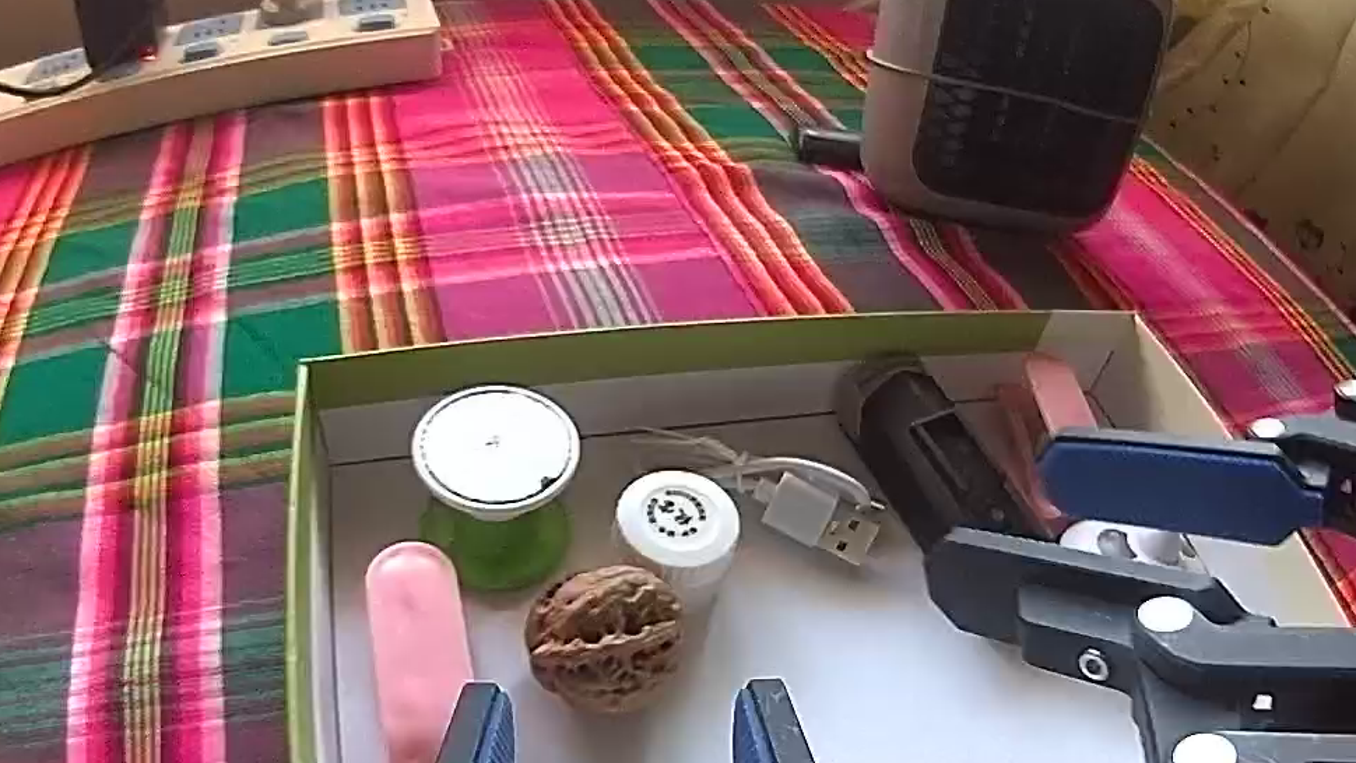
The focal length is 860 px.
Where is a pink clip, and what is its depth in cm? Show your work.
Position in the image: (414, 639)
Opposite edges: (371, 662), (470, 650)
Span in the image = sqrt((470 - 371)**2 + (662 - 650)**2) = 100 px
Real span ~ 1.8 cm
Distance = focal length * real span / span in the image = 860 * 1.8 / 100 = 15.5 cm
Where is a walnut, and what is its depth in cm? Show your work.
Position in the image: (607, 633)
Opposite edges: (524, 640), (681, 640)
Span in the image = 681 - 524 = 157 px
Real span ~ 3.0 cm
Distance = focal length * real span / span in the image = 860 * 3.0 / 157 = 16.4 cm
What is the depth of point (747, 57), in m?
0.415
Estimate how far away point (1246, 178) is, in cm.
59.2
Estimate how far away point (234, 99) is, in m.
0.334
